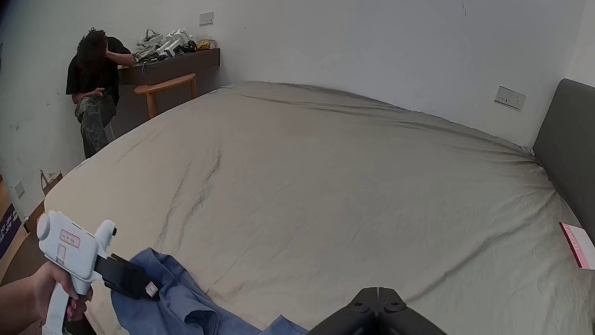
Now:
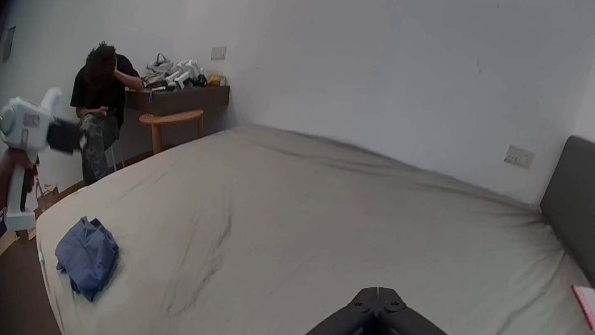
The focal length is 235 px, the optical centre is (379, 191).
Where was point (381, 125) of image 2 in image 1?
[368, 70]
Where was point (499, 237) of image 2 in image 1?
[484, 171]
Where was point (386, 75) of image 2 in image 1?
[370, 20]
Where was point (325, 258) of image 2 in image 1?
[304, 183]
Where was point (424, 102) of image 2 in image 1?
[410, 44]
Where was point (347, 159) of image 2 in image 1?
[335, 103]
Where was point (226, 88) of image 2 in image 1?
[216, 50]
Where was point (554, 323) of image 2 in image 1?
[537, 254]
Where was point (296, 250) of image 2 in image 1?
[278, 177]
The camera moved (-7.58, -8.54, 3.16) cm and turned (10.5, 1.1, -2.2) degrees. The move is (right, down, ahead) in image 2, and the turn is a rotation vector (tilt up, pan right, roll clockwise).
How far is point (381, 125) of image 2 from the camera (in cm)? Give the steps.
Match in image 1: (368, 70)
Lens distortion: too large to triangulate
Depth ≈ 130.0 cm
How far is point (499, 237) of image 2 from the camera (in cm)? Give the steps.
Match in image 1: (484, 171)
Lens distortion: too large to triangulate
Depth ≈ 84.2 cm
